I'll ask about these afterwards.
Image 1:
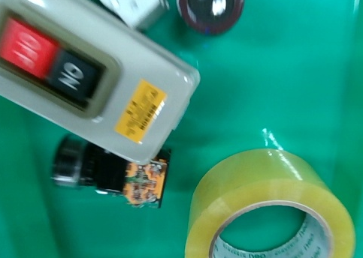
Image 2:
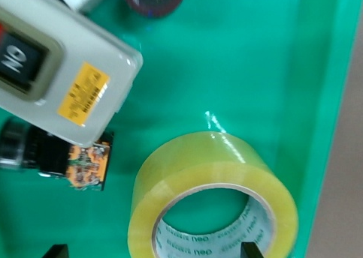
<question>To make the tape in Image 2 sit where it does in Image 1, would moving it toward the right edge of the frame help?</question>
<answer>yes</answer>
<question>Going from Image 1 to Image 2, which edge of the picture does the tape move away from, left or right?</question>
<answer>right</answer>
